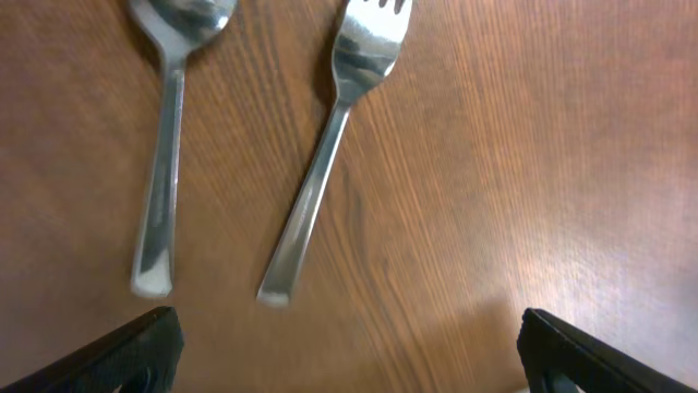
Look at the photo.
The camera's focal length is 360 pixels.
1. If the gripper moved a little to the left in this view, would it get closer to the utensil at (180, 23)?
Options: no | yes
yes
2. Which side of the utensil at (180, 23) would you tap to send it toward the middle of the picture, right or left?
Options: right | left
left
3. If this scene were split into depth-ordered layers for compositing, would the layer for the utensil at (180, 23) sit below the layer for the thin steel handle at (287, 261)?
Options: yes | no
no
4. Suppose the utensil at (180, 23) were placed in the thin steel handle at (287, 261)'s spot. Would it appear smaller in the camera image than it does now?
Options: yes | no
yes
